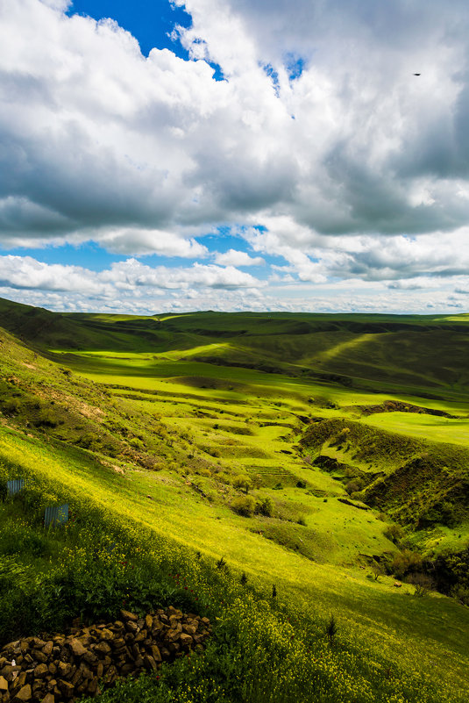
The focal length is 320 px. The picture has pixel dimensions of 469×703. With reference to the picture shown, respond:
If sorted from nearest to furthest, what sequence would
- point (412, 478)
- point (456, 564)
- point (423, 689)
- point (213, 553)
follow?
point (423, 689) < point (213, 553) < point (456, 564) < point (412, 478)

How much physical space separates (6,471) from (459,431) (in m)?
91.4

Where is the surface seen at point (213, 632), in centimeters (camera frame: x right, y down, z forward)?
(-74, 989, 1111)

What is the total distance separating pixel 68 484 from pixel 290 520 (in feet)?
130

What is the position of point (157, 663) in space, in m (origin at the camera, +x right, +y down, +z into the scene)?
(-2.24, 9.05, 9.16)

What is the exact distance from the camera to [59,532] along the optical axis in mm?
13953

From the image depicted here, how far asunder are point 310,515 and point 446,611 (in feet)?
80.6

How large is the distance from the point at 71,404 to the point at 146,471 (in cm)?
1811

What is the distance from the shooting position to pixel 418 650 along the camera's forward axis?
18812 millimetres

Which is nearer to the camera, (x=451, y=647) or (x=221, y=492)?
(x=451, y=647)

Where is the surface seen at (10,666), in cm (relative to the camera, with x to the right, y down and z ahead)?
(-516, 726, 727)

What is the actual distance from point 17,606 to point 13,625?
44 centimetres

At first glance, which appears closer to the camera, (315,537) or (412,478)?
(315,537)

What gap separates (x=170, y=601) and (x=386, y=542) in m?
48.0

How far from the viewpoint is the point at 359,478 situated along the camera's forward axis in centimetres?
7281

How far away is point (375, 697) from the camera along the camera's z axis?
11.2 meters

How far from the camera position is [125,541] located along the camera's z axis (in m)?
15.2

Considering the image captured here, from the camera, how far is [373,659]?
563 inches

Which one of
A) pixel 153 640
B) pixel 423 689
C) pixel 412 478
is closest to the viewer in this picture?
pixel 153 640

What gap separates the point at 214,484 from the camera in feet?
168

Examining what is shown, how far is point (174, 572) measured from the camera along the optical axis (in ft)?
47.3

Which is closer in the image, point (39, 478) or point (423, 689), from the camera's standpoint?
point (423, 689)

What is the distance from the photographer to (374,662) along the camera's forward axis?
45.7 ft
